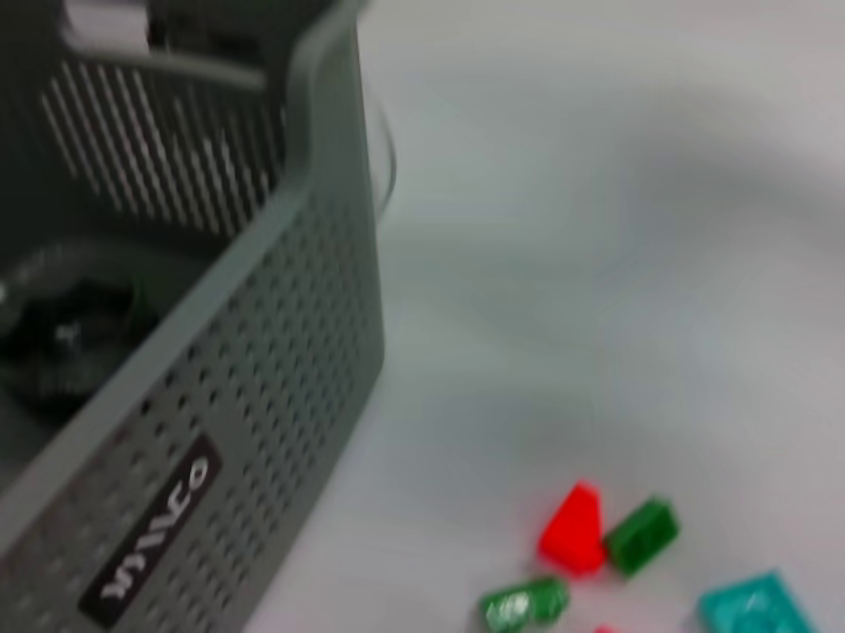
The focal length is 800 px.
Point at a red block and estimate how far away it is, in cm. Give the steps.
Location: (571, 541)
Edge pixels: (561, 565), (600, 507)
Size in the image = sqrt((600 - 561)^2 + (565 - 507)^2) = 70 px
Physical size: about 2.8 cm
Distance = focal length * physical size / size in the image = 800 * 2.8 / 70 = 32.0 cm
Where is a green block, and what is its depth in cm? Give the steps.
Location: (641, 537)
Edge pixels: (627, 518), (658, 553)
Size in the image = sqrt((658 - 627)^2 + (553 - 518)^2) = 47 px
Physical size: about 1.8 cm
Distance = focal length * physical size / size in the image = 800 * 1.8 / 47 = 30.6 cm
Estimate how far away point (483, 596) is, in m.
0.310
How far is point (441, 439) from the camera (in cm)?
36.3
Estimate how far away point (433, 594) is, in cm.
31.5
